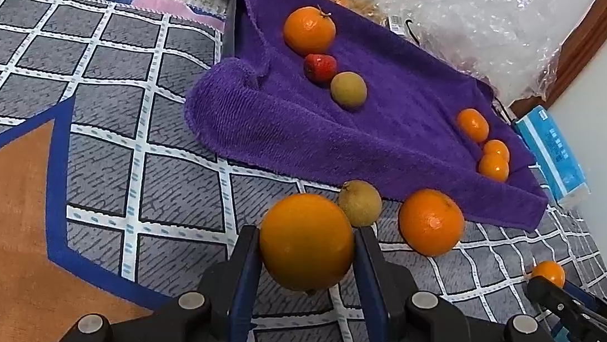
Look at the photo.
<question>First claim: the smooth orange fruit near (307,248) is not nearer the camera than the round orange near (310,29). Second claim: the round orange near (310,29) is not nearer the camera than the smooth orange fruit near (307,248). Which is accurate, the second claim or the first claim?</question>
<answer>The second claim.</answer>
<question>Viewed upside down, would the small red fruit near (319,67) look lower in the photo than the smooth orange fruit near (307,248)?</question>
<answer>Yes.</answer>
